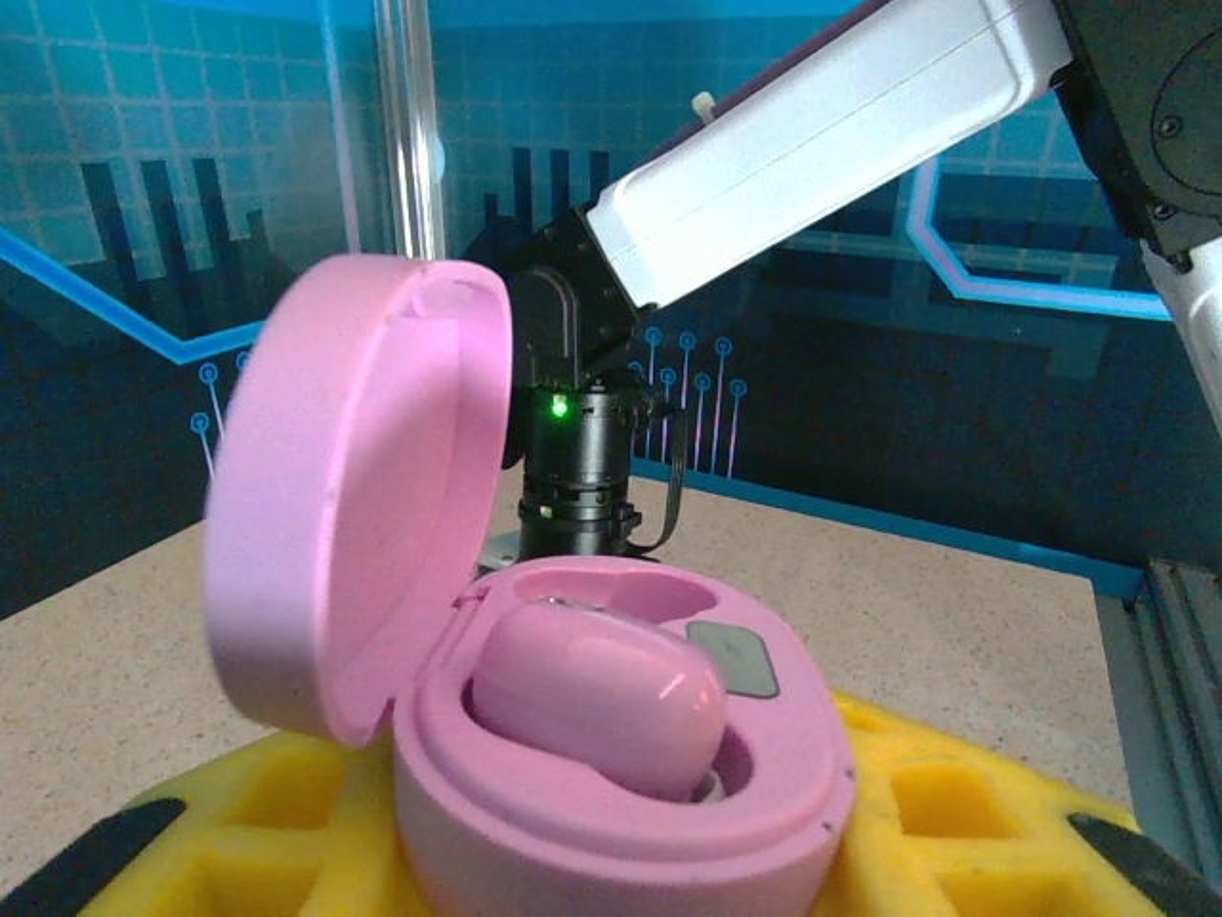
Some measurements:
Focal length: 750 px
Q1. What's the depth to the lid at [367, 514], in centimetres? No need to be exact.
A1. 8

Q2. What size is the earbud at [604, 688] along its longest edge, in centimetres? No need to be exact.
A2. 2

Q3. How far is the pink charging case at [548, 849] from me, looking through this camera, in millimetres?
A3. 55

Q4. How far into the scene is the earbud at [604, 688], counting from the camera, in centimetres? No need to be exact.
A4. 6

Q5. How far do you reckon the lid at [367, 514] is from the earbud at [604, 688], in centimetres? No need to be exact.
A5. 3

